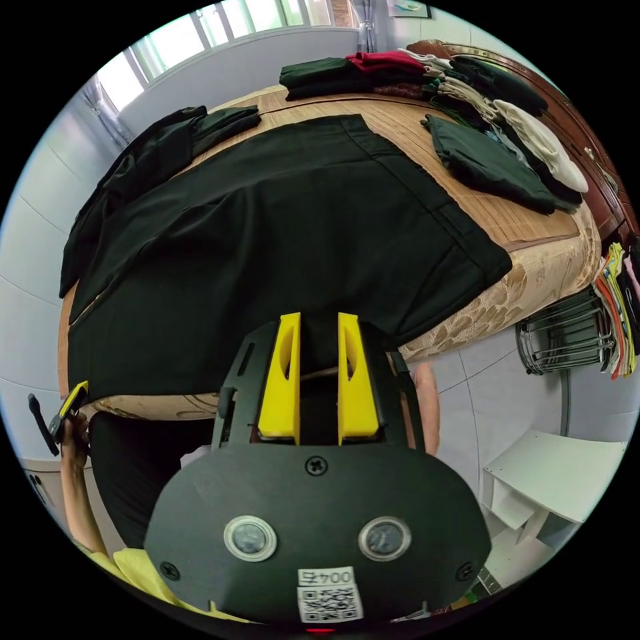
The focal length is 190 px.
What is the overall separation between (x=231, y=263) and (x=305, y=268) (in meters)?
0.075

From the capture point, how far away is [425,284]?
143 mm

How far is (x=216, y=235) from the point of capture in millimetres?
167

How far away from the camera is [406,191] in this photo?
16.2 centimetres

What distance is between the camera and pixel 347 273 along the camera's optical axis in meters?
0.150

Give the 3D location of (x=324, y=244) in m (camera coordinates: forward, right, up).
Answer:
(0.155, 0.004, 0.072)

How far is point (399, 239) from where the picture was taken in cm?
15.0

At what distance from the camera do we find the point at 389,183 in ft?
0.541

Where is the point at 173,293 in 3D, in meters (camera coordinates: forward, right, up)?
(0.170, -0.168, 0.036)

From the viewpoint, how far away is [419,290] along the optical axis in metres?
0.143

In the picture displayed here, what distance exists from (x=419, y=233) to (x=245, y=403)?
0.192m

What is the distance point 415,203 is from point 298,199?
0.124 metres

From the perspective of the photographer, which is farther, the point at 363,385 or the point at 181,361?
the point at 181,361

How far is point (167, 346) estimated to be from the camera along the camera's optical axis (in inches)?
6.41

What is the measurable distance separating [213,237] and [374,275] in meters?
0.170

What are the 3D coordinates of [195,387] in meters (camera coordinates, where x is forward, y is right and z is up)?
(0.160, -0.130, -0.064)

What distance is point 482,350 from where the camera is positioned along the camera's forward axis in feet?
1.919

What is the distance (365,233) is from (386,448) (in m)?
0.164

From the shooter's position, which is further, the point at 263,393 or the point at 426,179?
the point at 426,179

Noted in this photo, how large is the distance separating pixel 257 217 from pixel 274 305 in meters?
0.097
